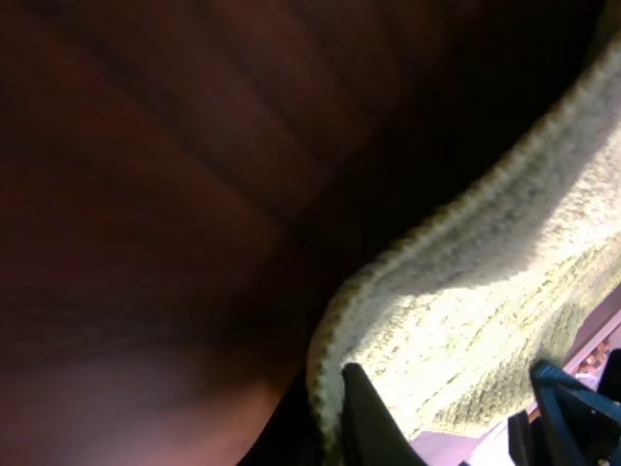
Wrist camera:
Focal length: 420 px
depth from camera for pixel <159, 444>
(in cm) 8.3
What is the depth value of pixel <255, 175> (cm)? 5.4
Pixel <64, 405> — depth (cm)? 6.1
depth from camera for pixel <410, 197>
(in cm) 8.0
Next: pixel <375, 277> or pixel <188, 69>, which is closer to the camera? pixel <188, 69>
From the viewpoint of this shot, is pixel <459, 60> under 9cm away? Yes.
